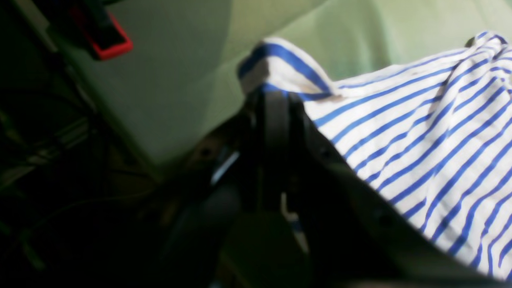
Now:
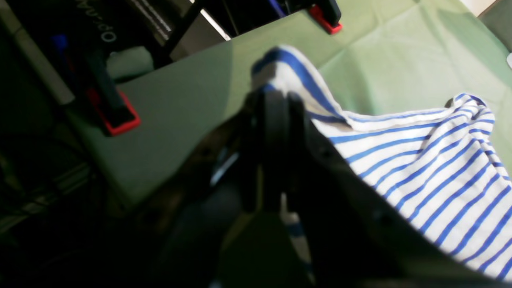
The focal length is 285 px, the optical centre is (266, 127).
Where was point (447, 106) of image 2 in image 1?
[468, 45]
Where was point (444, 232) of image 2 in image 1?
[458, 173]
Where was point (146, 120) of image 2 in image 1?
[139, 45]
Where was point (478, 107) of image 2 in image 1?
[501, 45]
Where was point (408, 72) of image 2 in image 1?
[426, 7]
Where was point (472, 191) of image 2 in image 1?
[490, 131]
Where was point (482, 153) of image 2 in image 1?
[504, 91]
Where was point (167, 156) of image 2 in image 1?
[163, 84]
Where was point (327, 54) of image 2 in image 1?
out of view
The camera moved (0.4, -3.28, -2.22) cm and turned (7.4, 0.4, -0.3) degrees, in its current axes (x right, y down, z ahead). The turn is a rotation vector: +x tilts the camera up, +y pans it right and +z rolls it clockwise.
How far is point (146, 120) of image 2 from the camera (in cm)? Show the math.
In image 1: (139, 45)
Lens distortion: small
Corrected for the turn = (139, 45) rotated by (-7.4, -0.4, 0.3) degrees = (141, 83)
Parallax in y = 83 − 120 = -37 px
Pixels from centre = 83 − 127 = -44 px
Depth = (focal length × move down − pixels from centre × move ahead) / parallax = (285 × (-3.28) − (-44) × (-2.22)) / (-37) = (-934.8 − 97.68) / (-37) = -1032.48 / (-37) = 27.9 cm
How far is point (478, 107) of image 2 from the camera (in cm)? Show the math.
In image 1: (501, 45)
Lens distortion: small
Corrected for the turn = (501, 45) rotated by (-7.4, -0.4, 0.3) degrees = (492, 85)
Parallax in y = 85 − 107 = -22 px
Pixels from centre = 85 − 127 = -42 px
Depth = (focal length × move down − pixels from centre × move ahead) / parallax = (285 × (-3.28) − (-42) × (-2.22)) / (-22) = (-934.8 − 93.24) / (-22) = -1028.04 / (-22) = 46.7 cm
